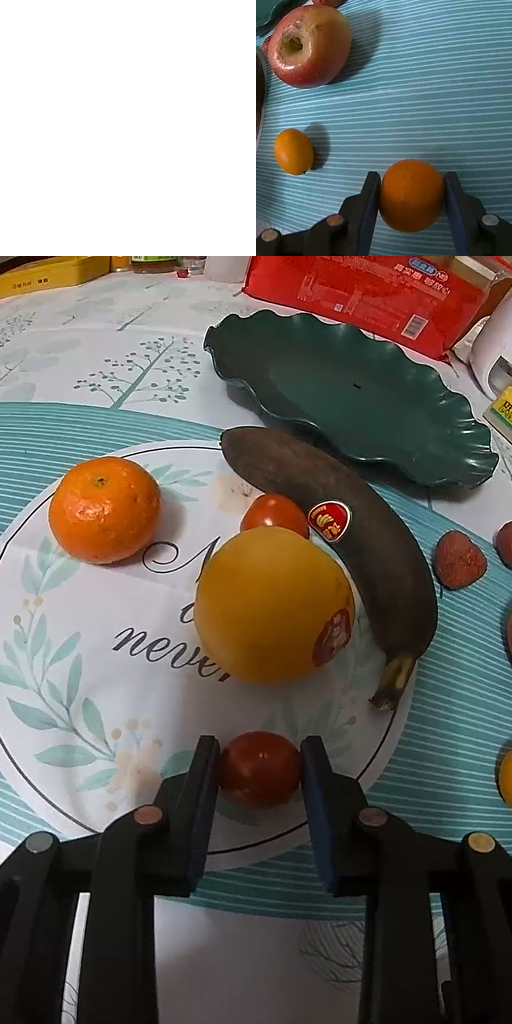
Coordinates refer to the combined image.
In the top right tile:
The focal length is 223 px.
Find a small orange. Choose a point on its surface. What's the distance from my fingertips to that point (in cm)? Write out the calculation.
Where the fingertips would meet: pixel (413, 181), depth ≈ 12.9 cm
Small orange: pixel (411, 200), depth ≈ 9.6 cm
Ahead = object depth − fingertip depth = 9.6 − 12.9 = -3.3 cm
Right of the fingertips ≈ -0.1 cm
Down from the fingertips ≈ 0.0 cm
Total distance = √(ahead² + right² + down²) = √((-3.3)² + (-0.1)² + 0.0²) = 3.3 cm
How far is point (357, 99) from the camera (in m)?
0.162
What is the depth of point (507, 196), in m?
0.116
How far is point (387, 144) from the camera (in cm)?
14.6
